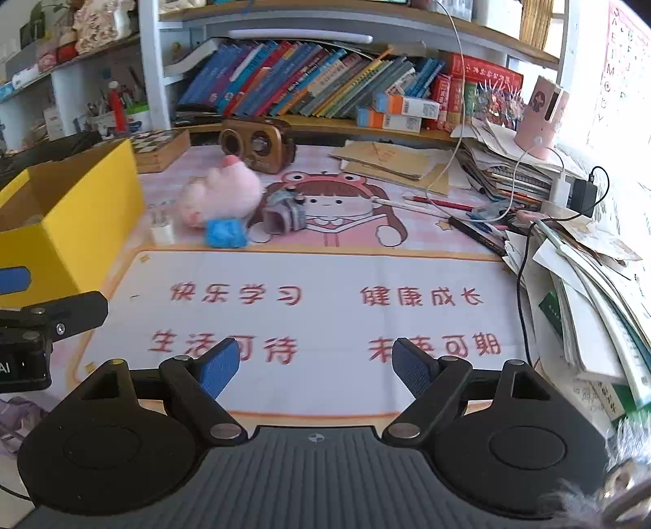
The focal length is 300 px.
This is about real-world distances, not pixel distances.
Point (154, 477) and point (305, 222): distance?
About 349 millimeters.
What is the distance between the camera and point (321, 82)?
About 602 millimeters.
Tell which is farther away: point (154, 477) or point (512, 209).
Point (512, 209).
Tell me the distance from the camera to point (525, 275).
About 306 millimeters.
